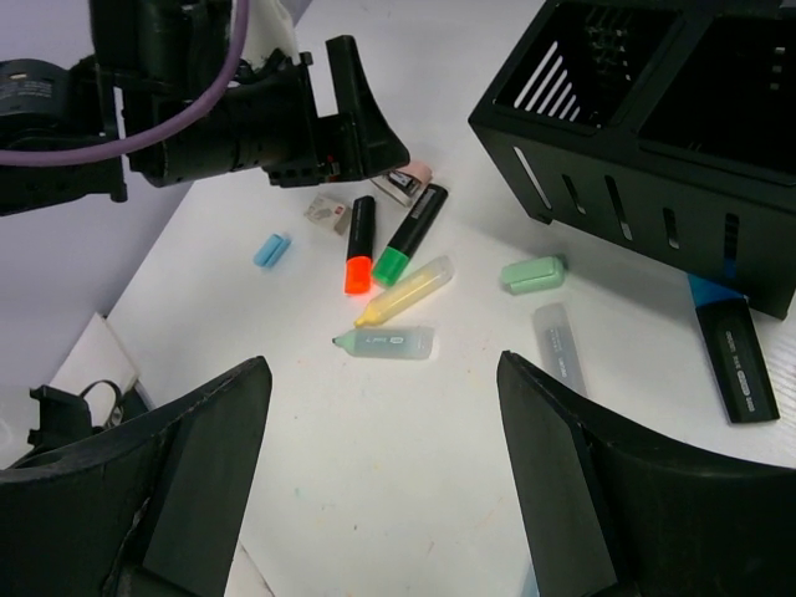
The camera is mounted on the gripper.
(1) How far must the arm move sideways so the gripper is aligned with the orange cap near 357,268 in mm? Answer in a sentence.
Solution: It's 34 mm left.
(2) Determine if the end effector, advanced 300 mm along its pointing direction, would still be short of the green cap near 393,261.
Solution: No.
